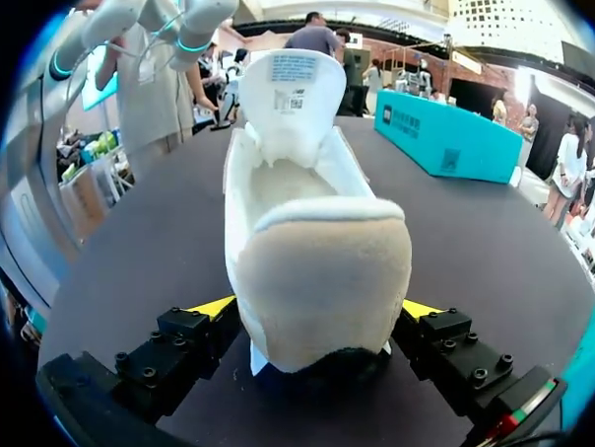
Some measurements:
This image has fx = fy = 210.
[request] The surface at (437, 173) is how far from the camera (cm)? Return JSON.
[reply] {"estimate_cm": 32.4}
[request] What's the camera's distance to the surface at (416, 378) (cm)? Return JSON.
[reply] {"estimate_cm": 9.7}
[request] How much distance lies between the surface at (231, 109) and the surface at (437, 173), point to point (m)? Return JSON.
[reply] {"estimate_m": 3.320}
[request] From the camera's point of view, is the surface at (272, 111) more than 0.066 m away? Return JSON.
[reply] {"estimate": true}
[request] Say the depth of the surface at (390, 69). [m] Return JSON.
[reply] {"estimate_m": 4.806}
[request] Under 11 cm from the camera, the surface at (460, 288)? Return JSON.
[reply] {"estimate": false}
